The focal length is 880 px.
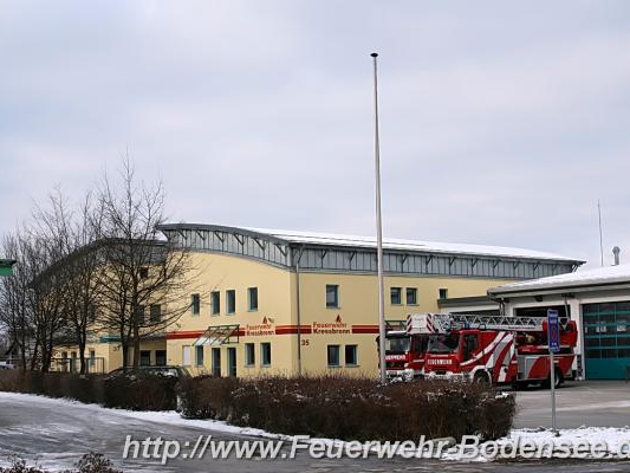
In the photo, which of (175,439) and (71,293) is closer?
(175,439)

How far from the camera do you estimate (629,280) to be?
141ft

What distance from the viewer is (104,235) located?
34961mm

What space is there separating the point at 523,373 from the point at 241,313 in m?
19.9

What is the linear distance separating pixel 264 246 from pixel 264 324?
461 centimetres

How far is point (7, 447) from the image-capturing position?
705 inches

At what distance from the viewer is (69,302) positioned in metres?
40.3

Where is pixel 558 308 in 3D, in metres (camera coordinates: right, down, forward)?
(13.38, 3.93, 48.16)

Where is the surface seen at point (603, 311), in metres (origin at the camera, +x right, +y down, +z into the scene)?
(14.95, 3.89, 45.45)

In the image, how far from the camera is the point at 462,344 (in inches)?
1426

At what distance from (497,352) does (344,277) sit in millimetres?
16309

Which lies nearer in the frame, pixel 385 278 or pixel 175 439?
pixel 175 439

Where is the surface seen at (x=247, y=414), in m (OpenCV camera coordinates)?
(-1.63, 4.31, 21.20)

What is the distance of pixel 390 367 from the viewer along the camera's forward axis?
40048mm

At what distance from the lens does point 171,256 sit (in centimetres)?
3644

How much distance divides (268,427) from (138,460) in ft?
15.7

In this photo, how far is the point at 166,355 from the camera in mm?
62450

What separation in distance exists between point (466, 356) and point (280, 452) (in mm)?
20675

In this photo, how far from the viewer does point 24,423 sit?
2345 cm

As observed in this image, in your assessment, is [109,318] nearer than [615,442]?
No

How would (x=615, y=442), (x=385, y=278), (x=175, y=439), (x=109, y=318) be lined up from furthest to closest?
(x=385, y=278) → (x=109, y=318) → (x=175, y=439) → (x=615, y=442)

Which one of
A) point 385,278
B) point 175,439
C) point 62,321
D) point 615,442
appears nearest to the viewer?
point 615,442

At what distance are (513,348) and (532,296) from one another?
1189 centimetres
